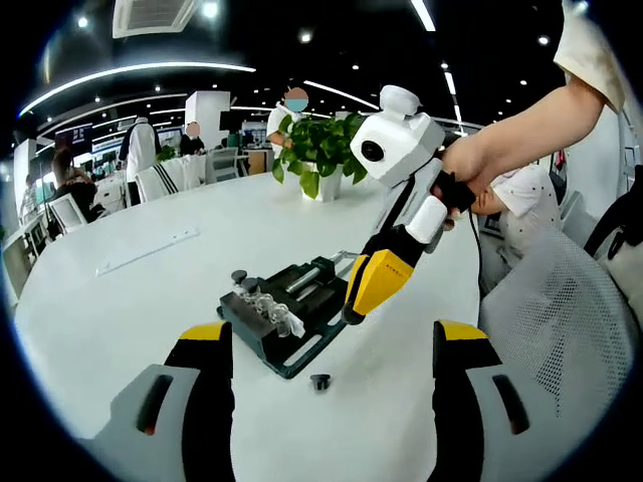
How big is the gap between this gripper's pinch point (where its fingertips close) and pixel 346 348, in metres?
0.117

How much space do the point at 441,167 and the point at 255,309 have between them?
0.216 meters

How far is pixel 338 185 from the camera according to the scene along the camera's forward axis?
0.728 m

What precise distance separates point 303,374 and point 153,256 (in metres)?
0.401

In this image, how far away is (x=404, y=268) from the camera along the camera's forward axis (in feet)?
0.454

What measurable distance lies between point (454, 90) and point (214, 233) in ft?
18.221

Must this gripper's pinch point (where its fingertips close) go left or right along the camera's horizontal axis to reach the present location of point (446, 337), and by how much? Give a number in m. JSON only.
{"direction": "right", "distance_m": 0.053}

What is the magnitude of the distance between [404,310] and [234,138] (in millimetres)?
3954

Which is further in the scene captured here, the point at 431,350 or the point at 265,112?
the point at 265,112

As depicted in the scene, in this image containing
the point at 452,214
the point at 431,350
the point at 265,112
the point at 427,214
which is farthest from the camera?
the point at 265,112

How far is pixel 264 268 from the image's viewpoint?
0.348 meters

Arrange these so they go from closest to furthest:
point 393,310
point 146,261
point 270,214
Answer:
point 393,310 → point 146,261 → point 270,214

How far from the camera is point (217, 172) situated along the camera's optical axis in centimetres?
257.6

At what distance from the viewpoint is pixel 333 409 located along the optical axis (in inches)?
5.64

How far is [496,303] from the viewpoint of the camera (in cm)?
22.6

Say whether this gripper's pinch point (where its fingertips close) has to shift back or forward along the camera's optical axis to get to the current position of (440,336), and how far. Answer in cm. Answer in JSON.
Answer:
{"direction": "back", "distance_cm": 3.1}

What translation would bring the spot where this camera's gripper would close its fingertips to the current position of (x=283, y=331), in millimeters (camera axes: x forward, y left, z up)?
(76, 48, -37)

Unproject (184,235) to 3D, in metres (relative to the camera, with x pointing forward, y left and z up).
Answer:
(0.442, 0.357, -0.002)

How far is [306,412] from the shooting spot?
0.139 m

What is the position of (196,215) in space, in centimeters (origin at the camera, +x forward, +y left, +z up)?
(57.2, 41.1, 6.0)

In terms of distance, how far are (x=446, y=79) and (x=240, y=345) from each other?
5.271 m

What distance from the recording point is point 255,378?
0.167 meters

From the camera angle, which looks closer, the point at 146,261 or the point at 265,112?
the point at 146,261

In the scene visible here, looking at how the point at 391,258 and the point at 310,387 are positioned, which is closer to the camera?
the point at 391,258

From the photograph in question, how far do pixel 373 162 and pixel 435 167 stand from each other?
0.211 ft

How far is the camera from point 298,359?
0.616 ft

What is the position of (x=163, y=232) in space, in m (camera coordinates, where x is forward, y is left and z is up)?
(0.450, 0.446, 0.006)
